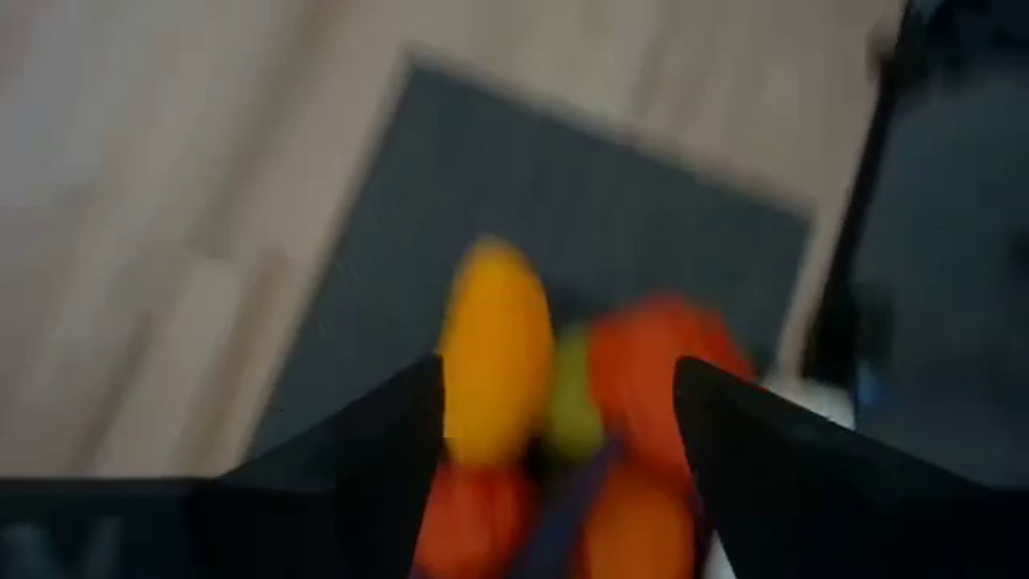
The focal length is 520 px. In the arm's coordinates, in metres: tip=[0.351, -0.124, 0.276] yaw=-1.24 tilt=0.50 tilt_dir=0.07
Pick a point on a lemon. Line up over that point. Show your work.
Lemon: at (496, 344)
Spot straight below the gripper: (503, 373)
Gap right in the picture: about -0.004 m
Gap up in the picture: about 0.012 m
Picture right, in the arm's axes = (cos(yaw), sin(yaw)) = (cos(-1.24), sin(-1.24)) = (0.325, -0.946)
Picture up, in the arm's axes = (-sin(yaw), cos(yaw)) = (0.946, 0.325)
Move = gap right * picture right + gap up * picture up = -0.004 * (0.325, -0.946) + 0.012 * (0.946, 0.325) = (0.010, 0.008) m
Target = tip + move = (0.351, -0.124) + (0.010, 0.008) = (0.361, -0.116) m
Length of the move = sqrt(0.010^2 + 0.008^2) = 0.013 m
Lined up already (within 0.02 m)? 0.013 < 0.02, so yes
